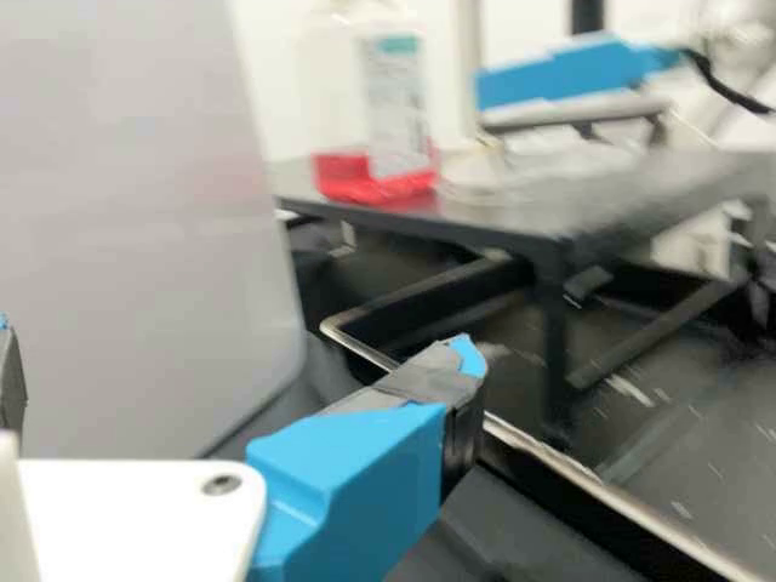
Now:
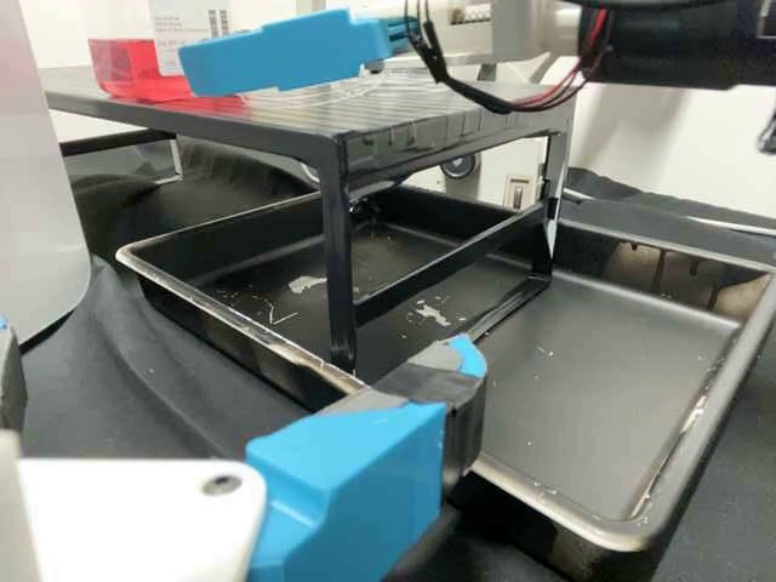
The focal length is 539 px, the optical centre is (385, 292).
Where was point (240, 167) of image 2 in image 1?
[405, 237]
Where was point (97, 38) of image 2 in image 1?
[319, 151]
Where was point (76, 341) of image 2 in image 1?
[296, 406]
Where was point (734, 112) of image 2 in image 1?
out of view
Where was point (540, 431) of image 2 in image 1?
[775, 521]
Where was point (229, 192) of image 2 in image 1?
[396, 260]
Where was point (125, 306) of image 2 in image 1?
[334, 375]
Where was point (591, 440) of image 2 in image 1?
out of view
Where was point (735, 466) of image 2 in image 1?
out of view
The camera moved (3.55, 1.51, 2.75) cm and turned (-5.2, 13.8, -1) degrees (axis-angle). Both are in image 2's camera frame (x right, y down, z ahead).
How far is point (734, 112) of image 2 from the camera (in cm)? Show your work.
Same point in image 1: out of view, so can't triangulate
Estimated depth ≈ 59.7 cm
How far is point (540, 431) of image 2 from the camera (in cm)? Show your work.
Same point in image 1: (775, 521)
Lens distortion: too large to triangulate
Estimated depth ≈ 27.8 cm
